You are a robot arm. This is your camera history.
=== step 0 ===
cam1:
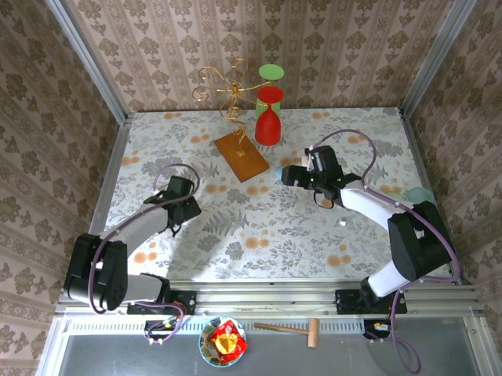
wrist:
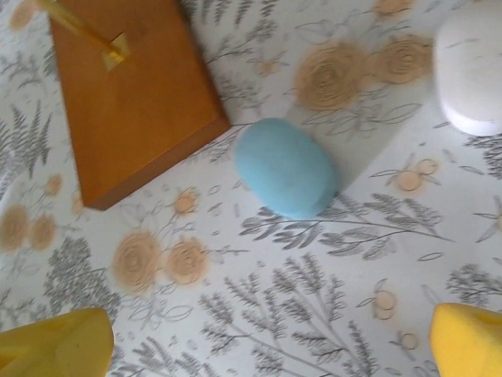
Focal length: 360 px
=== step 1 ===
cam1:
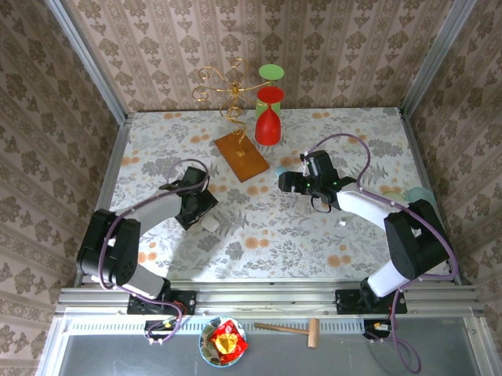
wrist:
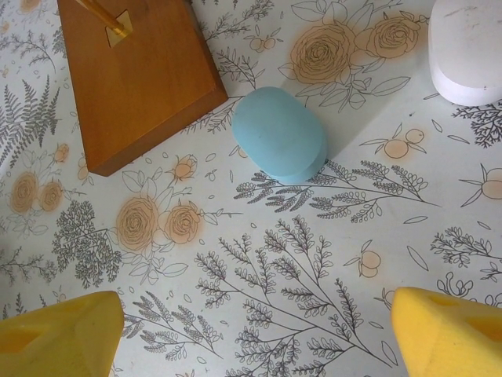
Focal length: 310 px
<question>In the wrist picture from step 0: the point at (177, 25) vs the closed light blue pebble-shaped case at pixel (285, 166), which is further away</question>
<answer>The point at (177, 25)</answer>
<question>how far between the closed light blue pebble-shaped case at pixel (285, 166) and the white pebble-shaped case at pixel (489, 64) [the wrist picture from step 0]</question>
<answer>4.0 in</answer>
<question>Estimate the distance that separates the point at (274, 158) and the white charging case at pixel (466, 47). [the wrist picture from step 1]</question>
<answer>3.9 in</answer>
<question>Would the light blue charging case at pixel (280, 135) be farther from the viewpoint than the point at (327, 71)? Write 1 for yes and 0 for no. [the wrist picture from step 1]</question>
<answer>0</answer>
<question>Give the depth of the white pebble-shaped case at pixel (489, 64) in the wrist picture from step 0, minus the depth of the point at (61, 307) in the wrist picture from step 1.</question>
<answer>2.7 in</answer>
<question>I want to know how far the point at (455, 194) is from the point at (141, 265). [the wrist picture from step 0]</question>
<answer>7.6 in</answer>
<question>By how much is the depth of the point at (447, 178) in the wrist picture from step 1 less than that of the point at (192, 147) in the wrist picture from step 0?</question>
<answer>3.4 in</answer>
